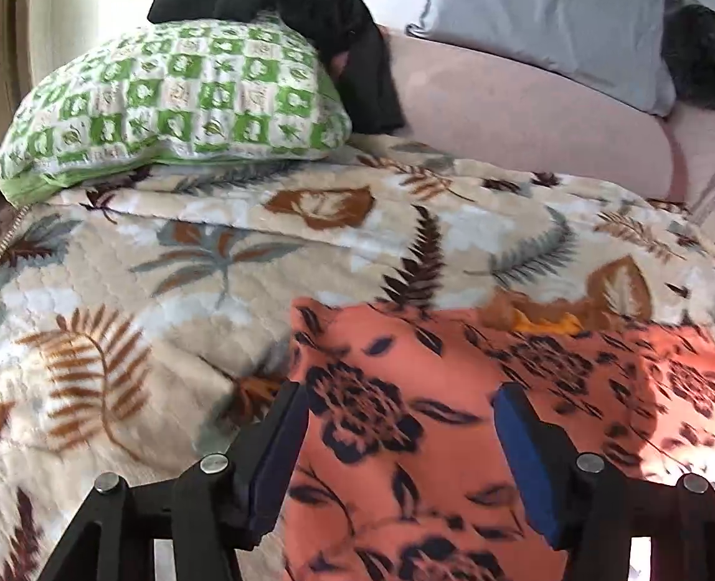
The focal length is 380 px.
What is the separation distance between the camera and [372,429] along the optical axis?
224mm

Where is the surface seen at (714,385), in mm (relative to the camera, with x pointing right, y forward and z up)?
(384, 269, -107)

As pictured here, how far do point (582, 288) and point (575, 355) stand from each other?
152 millimetres

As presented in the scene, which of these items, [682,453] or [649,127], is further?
[649,127]

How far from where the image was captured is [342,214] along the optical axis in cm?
43.3

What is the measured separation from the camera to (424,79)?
1.753ft

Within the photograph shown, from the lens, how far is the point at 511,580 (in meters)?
0.155

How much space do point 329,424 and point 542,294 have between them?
0.288 metres

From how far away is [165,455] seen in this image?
0.678ft

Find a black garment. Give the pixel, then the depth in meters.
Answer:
(300, 18), 0.481 meters

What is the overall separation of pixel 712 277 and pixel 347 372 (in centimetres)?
68.5

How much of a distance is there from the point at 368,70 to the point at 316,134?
18.1 cm

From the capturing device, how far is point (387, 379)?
25.6 centimetres

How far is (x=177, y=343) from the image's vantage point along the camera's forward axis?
0.920 feet

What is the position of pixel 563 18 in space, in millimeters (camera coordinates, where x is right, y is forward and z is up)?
(389, 529, 542)

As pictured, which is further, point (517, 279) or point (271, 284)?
point (517, 279)

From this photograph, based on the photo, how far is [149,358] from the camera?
0.266m

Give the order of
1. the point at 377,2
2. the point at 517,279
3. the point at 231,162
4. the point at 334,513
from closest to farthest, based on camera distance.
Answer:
the point at 334,513, the point at 517,279, the point at 231,162, the point at 377,2

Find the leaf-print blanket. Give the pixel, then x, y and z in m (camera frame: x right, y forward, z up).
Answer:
[139,268], at (-0.222, 0.341, 0.022)
